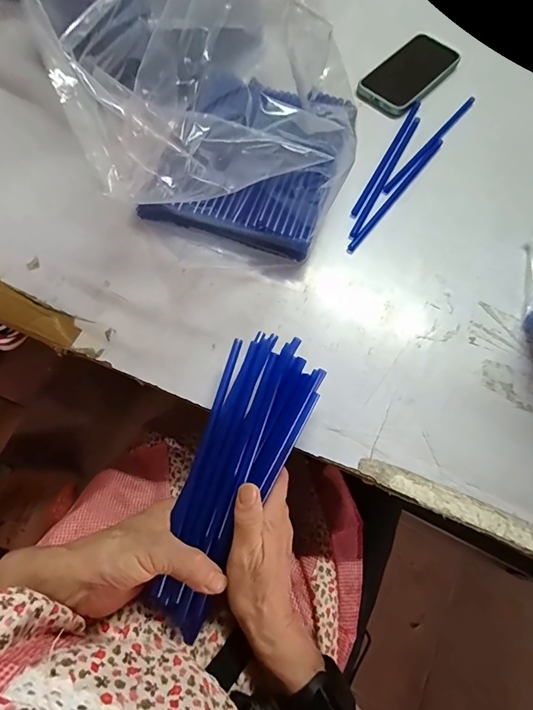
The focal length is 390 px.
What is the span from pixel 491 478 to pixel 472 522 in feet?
0.16

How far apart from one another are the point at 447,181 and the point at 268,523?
468 millimetres

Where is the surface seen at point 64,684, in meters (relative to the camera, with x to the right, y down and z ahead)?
(-0.099, 0.162, 0.191)

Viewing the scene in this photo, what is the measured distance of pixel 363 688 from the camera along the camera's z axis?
38.10 inches

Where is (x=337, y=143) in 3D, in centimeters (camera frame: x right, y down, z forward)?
(6.0, -17.9, 32.9)

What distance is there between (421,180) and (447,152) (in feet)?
0.22

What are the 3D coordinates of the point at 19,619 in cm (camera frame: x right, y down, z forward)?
(-14.6, 15.7, 23.0)

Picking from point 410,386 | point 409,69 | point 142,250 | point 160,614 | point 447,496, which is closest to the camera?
point 160,614

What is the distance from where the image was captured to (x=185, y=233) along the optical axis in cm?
45.3

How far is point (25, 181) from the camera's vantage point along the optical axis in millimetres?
485

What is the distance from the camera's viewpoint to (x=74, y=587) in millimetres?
262

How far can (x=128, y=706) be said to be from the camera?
0.652 feet

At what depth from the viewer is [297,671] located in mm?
276

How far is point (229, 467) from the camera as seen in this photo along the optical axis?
313 millimetres

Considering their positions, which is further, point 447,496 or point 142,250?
point 142,250

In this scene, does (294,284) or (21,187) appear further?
(21,187)

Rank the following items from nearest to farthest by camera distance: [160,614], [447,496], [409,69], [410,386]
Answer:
[160,614] < [447,496] < [410,386] < [409,69]

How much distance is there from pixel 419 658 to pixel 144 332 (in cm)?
106.3

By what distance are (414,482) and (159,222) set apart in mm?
393

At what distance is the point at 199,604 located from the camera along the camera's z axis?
0.949ft

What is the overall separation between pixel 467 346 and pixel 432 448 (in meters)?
0.12

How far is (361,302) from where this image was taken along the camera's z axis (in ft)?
1.41

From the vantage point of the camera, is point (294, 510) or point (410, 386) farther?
point (294, 510)
